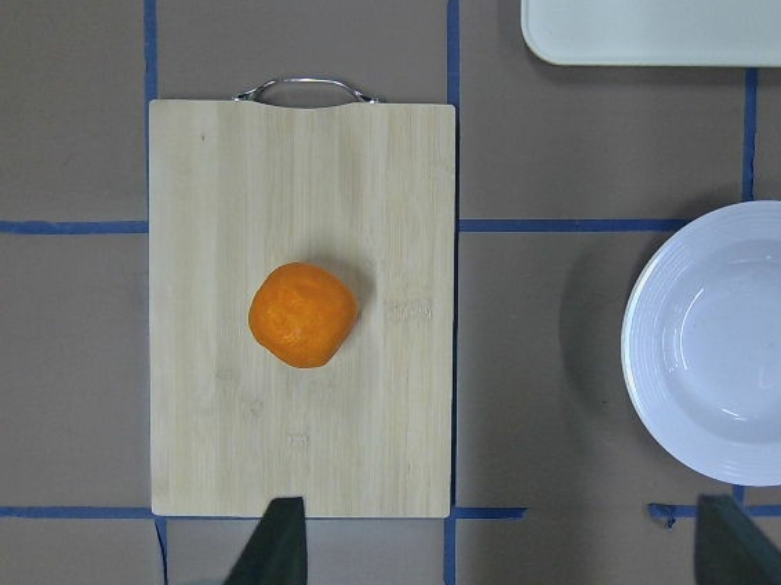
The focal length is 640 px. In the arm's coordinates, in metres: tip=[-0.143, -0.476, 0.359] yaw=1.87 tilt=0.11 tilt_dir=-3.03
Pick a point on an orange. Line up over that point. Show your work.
Orange: at (305, 311)
Where the gripper would land: (456, 349)
Offset right in the picture ≈ -0.106 m
Offset up in the picture ≈ 0.038 m
Picture right, in the arm's axes = (cos(yaw), sin(yaw)) = (cos(1.87), sin(1.87)) = (-0.295, 0.956)
Picture up, in the arm's axes = (-sin(yaw), cos(yaw)) = (-0.956, -0.295)
Move = offset right × picture right + offset up × picture up = -0.106 × (-0.295, 0.956) + 0.038 × (-0.956, -0.295) = (-0.005, -0.113) m
Goal = tip + move = (-0.143, -0.476) + (-0.005, -0.113) = (-0.148, -0.589) m
Length of the move = √((-0.005)² + (-0.113)²) = 0.113 m
Already lined up (within 0.02 m)? 0.113 ≥ 0.02, so no
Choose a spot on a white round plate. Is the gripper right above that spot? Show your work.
White round plate: at (752, 327)
Where the gripper would land: (456, 349)
Offset right in the picture ≈ 0.243 m
Offset up in the picture ≈ 0.012 m
Picture right, in the arm's axes = (cos(yaw), sin(yaw)) = (cos(1.87), sin(1.87)) = (-0.295, 0.956)
Picture up, in the arm's axes = (-sin(yaw), cos(yaw)) = (-0.956, -0.295)
Move = offset right × picture right + offset up × picture up = 0.243 × (-0.295, 0.956) + 0.012 × (-0.956, -0.295) = (-0.083, 0.229) m
Goal = tip + move = (-0.143, -0.476) + (-0.083, 0.229) = (-0.226, -0.247) m
Length of the move = √((-0.083)² + 0.229²) = 0.244 m
Lined up (within 0.02 m)? 0.244 ≥ 0.02, so no
